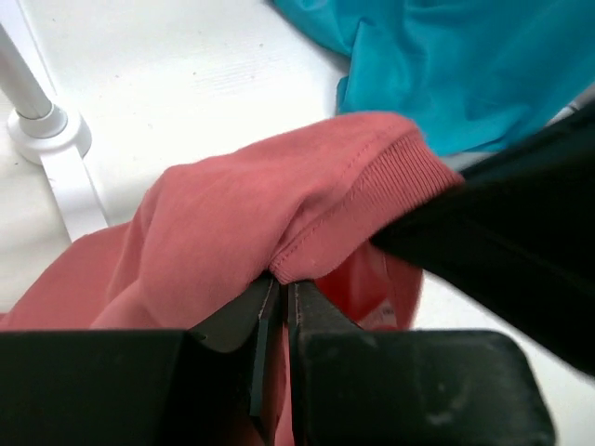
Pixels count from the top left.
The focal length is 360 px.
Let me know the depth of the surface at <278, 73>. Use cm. 40.7
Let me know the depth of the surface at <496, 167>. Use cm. 9.9
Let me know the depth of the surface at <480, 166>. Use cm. 10.7
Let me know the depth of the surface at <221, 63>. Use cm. 39.7
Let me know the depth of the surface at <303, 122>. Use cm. 39.2
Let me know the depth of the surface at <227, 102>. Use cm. 38.2
